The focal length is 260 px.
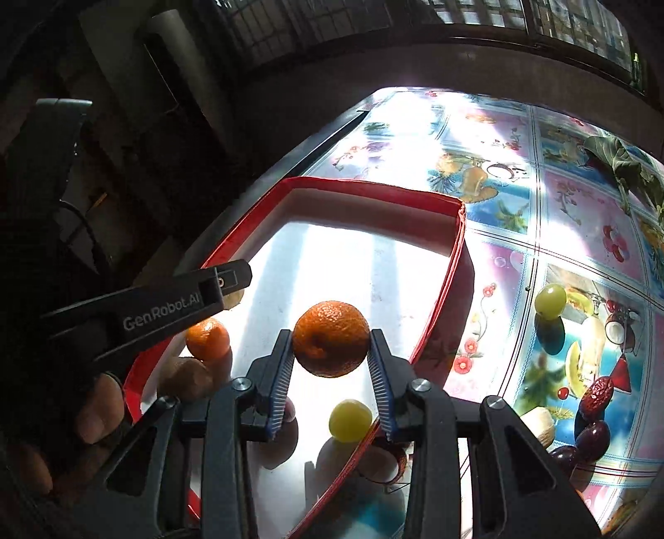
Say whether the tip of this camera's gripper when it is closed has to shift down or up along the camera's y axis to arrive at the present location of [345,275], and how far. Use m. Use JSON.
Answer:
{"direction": "up", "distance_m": 0.035}

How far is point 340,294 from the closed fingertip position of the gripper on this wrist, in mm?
68

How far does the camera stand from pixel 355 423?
4.65 inches

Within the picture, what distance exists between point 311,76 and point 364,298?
4.865 feet

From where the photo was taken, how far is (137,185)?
1.219 meters

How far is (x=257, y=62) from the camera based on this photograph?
49.61 inches

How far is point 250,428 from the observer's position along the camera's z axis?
0.207 feet

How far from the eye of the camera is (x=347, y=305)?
0.116m

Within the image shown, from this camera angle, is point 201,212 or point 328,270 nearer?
point 328,270

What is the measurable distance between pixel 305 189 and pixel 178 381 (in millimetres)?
226

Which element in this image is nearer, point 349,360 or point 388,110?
point 349,360

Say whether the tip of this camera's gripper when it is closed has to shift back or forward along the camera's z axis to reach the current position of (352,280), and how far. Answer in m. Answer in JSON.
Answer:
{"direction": "forward", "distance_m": 0.069}

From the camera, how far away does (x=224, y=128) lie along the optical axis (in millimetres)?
1466

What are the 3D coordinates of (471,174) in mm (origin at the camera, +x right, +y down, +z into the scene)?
(155, -108, 233)

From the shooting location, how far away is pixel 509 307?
14.3cm

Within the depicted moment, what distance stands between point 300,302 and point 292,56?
1591mm

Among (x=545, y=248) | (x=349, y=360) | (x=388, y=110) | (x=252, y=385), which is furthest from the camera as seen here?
(x=388, y=110)

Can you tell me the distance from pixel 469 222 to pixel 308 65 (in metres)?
1.463

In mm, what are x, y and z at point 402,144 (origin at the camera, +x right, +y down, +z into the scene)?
(100, -177, 309)

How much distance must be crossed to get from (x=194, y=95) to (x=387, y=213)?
172.6 centimetres

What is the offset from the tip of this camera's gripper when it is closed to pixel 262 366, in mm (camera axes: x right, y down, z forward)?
(-26, -1, -39)

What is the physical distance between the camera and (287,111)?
54.28 inches

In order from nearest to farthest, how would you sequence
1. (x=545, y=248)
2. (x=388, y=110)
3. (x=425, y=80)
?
(x=545, y=248), (x=388, y=110), (x=425, y=80)

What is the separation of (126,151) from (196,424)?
5.656ft

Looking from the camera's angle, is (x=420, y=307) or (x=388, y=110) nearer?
(x=420, y=307)

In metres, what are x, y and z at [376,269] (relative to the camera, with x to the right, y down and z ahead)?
(0.037, -0.003, 0.197)

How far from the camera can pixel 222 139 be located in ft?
4.870
